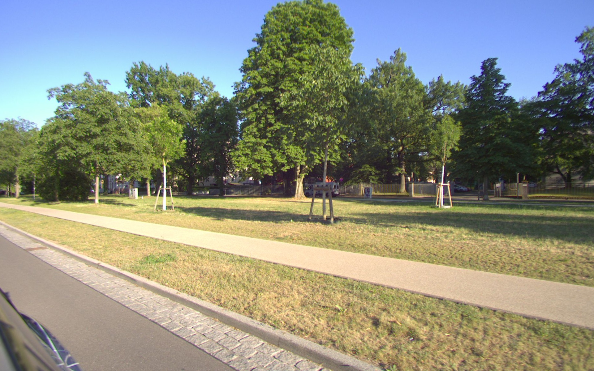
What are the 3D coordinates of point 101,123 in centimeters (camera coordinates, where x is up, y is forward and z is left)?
(445, 2315, 1429)

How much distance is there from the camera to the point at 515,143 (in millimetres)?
22696

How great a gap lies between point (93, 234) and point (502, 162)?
89.9ft

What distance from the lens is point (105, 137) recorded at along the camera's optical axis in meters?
21.0

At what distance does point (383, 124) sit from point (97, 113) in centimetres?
1950

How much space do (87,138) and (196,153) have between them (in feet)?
93.7

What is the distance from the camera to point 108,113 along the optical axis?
2235cm

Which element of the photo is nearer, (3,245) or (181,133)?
(3,245)

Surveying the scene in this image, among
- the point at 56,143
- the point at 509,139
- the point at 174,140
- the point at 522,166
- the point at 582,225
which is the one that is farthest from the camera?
the point at 522,166

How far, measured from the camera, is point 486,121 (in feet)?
75.4

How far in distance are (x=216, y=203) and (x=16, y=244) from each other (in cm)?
1640

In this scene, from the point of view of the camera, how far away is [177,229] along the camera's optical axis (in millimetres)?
10323

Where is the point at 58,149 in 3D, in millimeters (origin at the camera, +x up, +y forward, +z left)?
(2514, 22984, 17441)

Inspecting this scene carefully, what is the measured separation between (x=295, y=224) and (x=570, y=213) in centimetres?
1249

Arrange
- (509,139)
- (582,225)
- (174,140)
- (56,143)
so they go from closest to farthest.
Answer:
(582,225)
(174,140)
(56,143)
(509,139)

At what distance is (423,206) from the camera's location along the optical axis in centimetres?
1944

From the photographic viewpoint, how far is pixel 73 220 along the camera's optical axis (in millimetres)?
13777

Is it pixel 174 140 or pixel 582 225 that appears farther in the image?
pixel 174 140

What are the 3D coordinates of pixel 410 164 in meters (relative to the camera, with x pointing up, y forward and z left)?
(4.04, 62.32, -23.84)

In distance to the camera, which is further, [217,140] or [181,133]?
[217,140]

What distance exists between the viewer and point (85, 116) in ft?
67.7

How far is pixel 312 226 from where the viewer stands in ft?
30.1

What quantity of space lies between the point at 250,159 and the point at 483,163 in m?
19.0
